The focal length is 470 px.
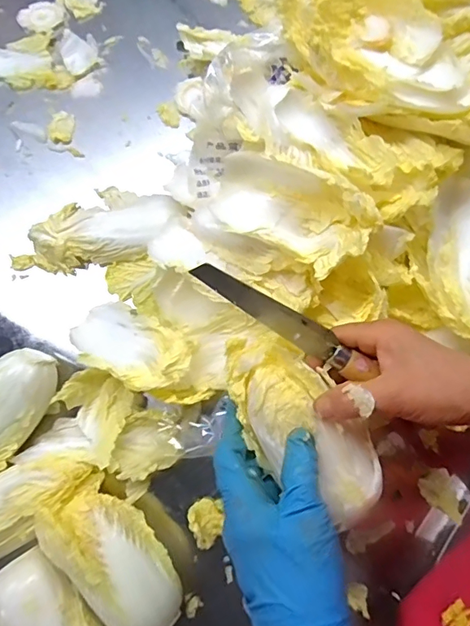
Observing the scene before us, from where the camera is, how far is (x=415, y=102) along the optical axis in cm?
36.4

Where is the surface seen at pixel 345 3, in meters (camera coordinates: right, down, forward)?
(0.101, -0.281, 0.392)

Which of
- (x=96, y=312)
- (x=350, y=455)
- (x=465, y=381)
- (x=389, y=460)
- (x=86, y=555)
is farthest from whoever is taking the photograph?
(x=96, y=312)

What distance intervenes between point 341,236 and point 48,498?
0.964 feet

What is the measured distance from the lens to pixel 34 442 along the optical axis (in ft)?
1.40

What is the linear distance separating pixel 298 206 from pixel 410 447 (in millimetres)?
221

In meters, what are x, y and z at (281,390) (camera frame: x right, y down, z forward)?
(0.033, 0.049, 0.314)

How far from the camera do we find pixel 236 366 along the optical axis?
13.21 inches

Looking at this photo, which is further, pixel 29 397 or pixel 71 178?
pixel 71 178

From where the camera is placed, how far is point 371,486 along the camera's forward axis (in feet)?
1.02

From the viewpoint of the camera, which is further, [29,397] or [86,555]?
[29,397]

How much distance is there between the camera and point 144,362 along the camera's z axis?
41.0cm

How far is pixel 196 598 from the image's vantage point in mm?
398

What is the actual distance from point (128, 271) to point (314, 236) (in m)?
0.18

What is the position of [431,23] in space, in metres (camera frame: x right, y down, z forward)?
(0.178, -0.262, 0.385)

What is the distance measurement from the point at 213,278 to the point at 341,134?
171 millimetres

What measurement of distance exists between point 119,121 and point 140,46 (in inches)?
3.55

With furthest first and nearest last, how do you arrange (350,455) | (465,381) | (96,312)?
(96,312), (350,455), (465,381)

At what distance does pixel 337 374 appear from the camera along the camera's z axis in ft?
1.09

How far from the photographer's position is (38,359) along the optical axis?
1.350ft

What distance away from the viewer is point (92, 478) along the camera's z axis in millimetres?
403

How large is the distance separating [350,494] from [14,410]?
264 mm

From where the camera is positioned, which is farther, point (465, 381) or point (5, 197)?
point (5, 197)
